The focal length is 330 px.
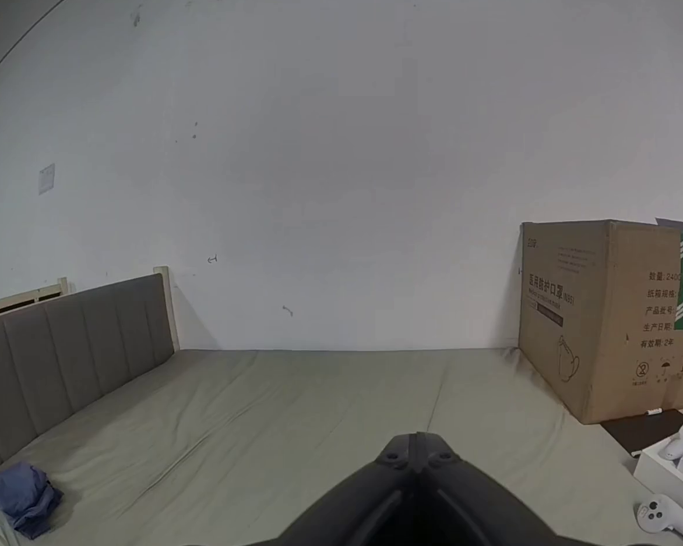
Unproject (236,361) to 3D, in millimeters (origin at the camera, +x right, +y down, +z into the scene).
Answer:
(-415, 332, 1228)

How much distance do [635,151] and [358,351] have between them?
1.458 meters

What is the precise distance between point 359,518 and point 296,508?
1.781 ft

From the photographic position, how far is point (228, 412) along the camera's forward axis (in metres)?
0.829

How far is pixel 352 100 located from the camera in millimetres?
1184

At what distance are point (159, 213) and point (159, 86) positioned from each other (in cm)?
64.3

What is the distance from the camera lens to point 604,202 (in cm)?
101.6

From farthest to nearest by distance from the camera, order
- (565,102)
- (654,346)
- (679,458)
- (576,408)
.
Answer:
(565,102), (576,408), (654,346), (679,458)

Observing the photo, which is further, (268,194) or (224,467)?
(268,194)

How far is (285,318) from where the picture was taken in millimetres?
1331

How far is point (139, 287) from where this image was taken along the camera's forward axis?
1216mm

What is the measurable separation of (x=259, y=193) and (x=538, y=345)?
1.177 metres

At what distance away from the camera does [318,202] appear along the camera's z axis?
125.3 centimetres

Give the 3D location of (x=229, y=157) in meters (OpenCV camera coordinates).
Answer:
(-0.478, -0.479, 1.304)

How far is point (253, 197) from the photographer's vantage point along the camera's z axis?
1.301 metres

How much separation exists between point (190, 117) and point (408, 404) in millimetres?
1454

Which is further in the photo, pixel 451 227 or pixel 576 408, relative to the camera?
pixel 451 227

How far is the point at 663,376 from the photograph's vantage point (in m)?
0.510

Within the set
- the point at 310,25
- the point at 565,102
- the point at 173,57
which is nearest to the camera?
the point at 565,102

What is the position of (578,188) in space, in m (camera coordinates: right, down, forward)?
(0.905, -0.359, 1.037)

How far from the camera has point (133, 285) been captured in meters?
1.178

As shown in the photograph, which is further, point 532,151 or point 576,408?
point 532,151

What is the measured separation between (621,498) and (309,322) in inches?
45.87
